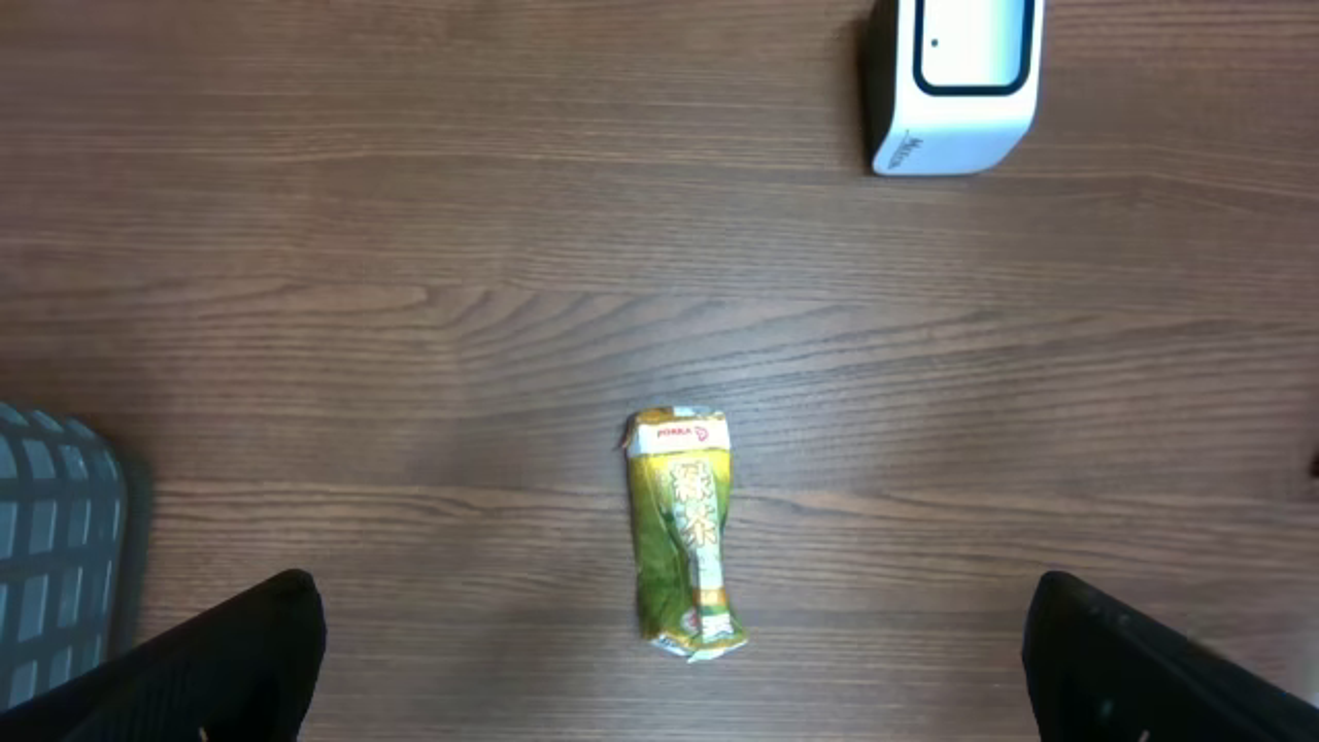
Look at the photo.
Give me the range from the camera to the green packet located at [681, 454]. Roughly is fine.
37 cm
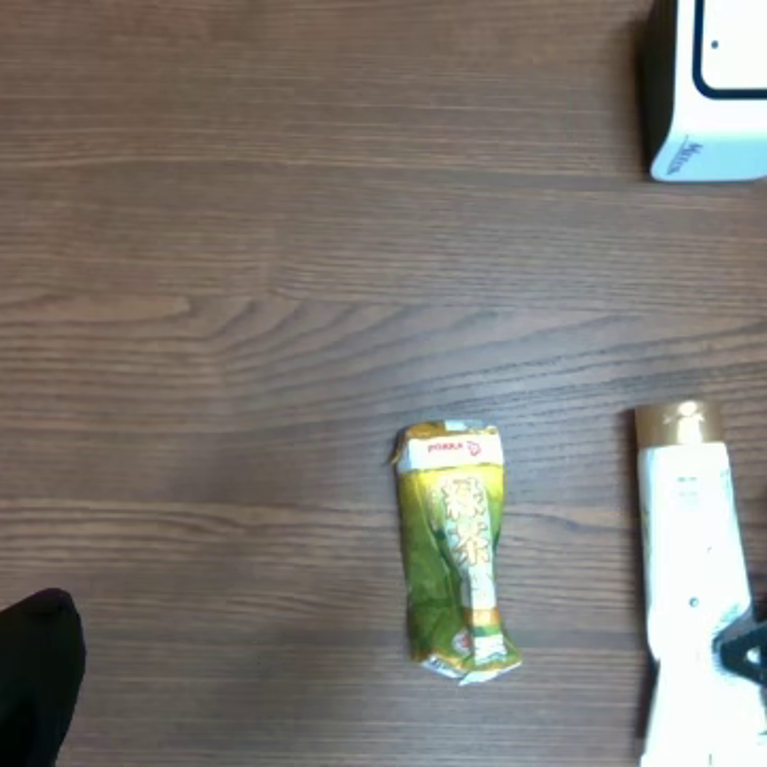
Give me the range from the camera to the green packet located at [452, 465]. Roughly is fine.
37 cm
